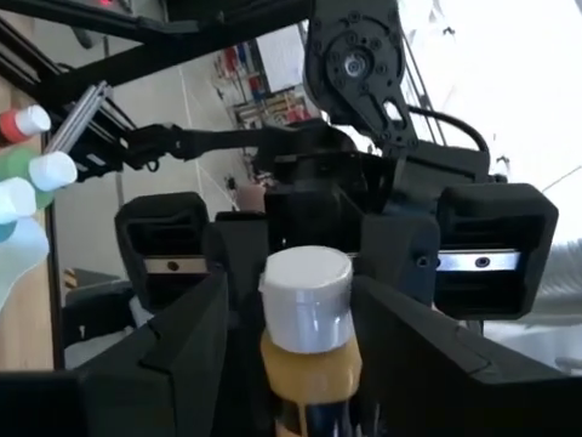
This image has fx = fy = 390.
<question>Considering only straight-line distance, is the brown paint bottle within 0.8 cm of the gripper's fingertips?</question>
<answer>No.</answer>
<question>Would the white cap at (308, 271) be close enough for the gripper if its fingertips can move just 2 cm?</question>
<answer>Yes.</answer>
